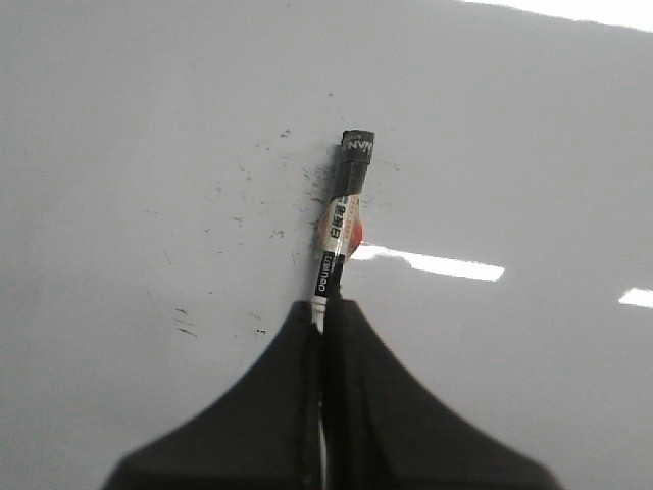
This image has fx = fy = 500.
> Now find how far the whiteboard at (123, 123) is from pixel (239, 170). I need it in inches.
Roughly 3.3 in in a straight line.
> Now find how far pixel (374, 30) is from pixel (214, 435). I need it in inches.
Roughly 13.1 in in a straight line.
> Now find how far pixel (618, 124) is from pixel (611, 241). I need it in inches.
Roughly 3.3 in in a straight line.
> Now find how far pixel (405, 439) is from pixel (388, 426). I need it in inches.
Roughly 0.2 in in a straight line.
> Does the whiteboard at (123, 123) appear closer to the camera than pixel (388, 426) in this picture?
No.
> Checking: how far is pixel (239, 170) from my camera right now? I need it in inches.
About 13.4 in.
